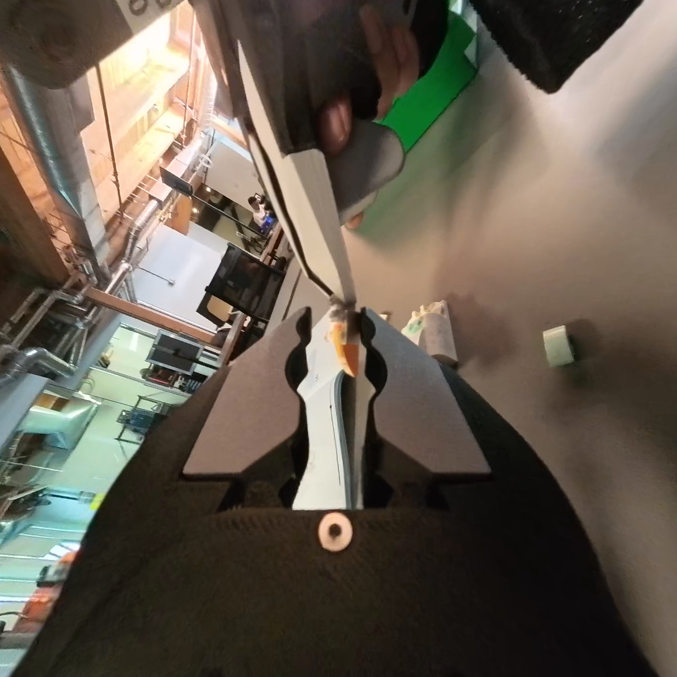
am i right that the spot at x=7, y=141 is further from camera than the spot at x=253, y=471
Yes.
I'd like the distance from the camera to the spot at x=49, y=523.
4.81 metres.
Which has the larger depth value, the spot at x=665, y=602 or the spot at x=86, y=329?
The spot at x=86, y=329.
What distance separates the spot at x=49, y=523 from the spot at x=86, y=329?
3.37 metres.
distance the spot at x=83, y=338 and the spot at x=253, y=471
6.22 metres.
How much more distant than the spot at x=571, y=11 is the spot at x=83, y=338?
4.56 metres.
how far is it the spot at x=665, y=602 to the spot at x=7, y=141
5.04 metres.
